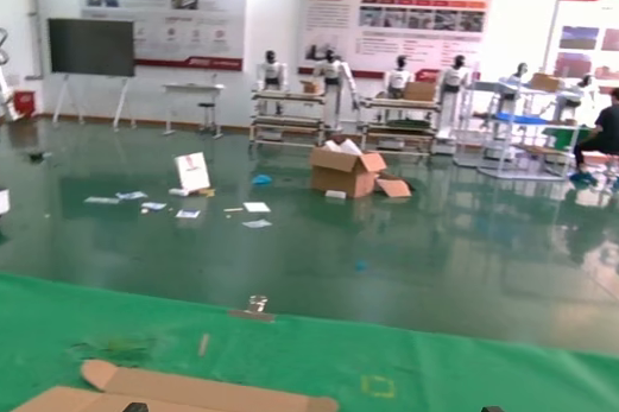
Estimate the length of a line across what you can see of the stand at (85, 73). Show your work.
True span ≈ 125.9 cm
Edges: (52, 73), (134, 73)
Apparent span = 134 - 52 = 82 px
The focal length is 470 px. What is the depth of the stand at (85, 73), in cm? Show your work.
Depth = focal length * true span / apparent span = 470 * 125.9 / 82 = 721.6 cm
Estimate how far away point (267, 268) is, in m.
2.86
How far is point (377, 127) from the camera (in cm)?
631.0
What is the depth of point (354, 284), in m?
2.75
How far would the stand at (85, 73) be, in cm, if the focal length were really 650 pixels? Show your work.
Depth = focal length * true span / apparent span = 650 * 125.9 / 82 = 998.0 cm
